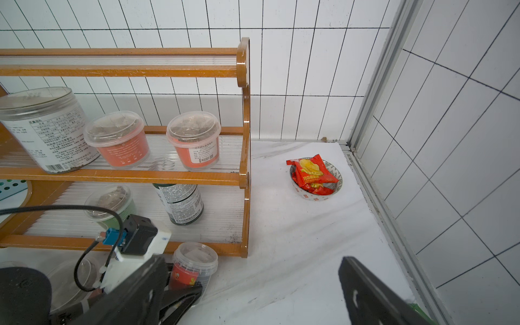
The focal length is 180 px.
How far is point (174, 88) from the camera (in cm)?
56.5
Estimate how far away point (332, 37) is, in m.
0.461
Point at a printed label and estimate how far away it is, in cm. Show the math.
Location: (49, 136)
Opposite edges: (45, 115), (58, 172)
Size in the image = sqrt((58 - 45)**2 + (172 - 115)**2) = 58 px
True size ~ 8.1 cm
Distance from the camera = focal length * true size / size in the image = 180 * 8.1 / 58 = 25.1 cm
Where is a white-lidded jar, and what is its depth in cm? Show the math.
Location: (194, 129)
Opposite edges: (183, 113), (214, 164)
Size in the image = sqrt((214 - 183)**2 + (164 - 113)**2) = 60 px
True size ~ 8.9 cm
Distance from the camera = focal length * true size / size in the image = 180 * 8.9 / 60 = 26.7 cm
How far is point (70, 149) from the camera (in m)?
0.273
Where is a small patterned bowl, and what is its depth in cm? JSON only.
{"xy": [334, 186], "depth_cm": 41.5}
